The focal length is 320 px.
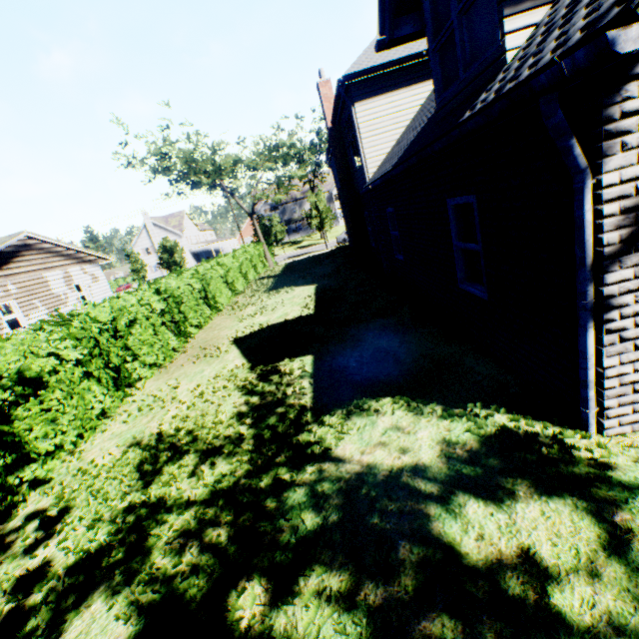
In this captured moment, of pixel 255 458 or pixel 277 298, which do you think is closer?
pixel 255 458

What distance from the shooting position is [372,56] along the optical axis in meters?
10.9

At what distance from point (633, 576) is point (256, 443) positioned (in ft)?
13.2

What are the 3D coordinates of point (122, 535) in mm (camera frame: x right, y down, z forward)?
(-2299, 2520, 3725)

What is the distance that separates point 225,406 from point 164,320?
5.91 metres

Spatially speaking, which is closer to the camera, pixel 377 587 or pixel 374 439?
pixel 377 587

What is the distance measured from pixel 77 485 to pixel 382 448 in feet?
16.4

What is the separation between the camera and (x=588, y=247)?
8.94 ft

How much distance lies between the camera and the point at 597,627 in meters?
1.83

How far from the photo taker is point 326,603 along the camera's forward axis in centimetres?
234

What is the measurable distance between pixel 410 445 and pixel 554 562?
1.60 meters

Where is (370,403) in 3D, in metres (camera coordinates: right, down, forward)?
(0.77, 1.26, 4.77)

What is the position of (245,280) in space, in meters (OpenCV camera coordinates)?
(-5.05, -2.68, 21.70)

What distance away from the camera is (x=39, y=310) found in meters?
17.0

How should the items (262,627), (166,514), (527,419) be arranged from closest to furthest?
(262,627), (527,419), (166,514)

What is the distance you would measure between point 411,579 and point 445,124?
543 cm

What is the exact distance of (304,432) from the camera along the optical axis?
4.75 metres

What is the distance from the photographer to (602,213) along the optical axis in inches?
103

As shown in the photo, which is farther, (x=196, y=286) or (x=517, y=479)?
(x=196, y=286)

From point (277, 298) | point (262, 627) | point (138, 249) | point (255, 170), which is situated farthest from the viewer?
point (138, 249)

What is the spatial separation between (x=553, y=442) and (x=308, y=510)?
2.54 meters

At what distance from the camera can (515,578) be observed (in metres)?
2.11

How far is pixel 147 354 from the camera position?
9320mm
